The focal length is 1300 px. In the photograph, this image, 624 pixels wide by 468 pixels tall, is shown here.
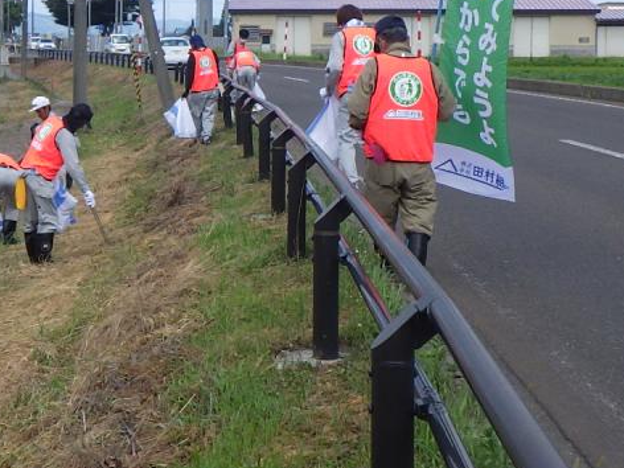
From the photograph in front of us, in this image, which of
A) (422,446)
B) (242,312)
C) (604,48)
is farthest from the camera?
(604,48)

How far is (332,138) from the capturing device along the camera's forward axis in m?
10.7

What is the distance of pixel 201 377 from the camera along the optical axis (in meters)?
5.62

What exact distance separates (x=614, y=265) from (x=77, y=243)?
6100mm

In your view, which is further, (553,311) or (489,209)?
(489,209)

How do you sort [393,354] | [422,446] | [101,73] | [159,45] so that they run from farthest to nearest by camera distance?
1. [101,73]
2. [159,45]
3. [422,446]
4. [393,354]

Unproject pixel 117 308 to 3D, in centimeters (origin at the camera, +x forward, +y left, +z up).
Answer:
(868, 131, -50)

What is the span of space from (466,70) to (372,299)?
362 cm

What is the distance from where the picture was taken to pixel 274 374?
545 cm

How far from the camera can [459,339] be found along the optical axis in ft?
9.96

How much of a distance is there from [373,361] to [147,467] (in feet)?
5.16

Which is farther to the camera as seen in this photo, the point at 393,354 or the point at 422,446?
the point at 422,446

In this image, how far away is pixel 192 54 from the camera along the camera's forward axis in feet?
53.7

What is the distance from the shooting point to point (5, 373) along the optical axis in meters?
8.12

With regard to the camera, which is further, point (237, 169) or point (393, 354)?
point (237, 169)

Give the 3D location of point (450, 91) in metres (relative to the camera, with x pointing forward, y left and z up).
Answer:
(8.26, -0.87, 0.90)

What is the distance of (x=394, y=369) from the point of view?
338 cm

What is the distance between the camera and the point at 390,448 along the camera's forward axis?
3393 mm

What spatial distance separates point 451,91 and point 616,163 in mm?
6590

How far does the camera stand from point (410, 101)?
7702mm

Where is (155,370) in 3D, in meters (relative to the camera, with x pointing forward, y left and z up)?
(6.15, 0.74, -0.64)

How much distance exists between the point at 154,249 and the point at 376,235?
6.15 meters

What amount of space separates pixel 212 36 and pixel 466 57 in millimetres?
14747
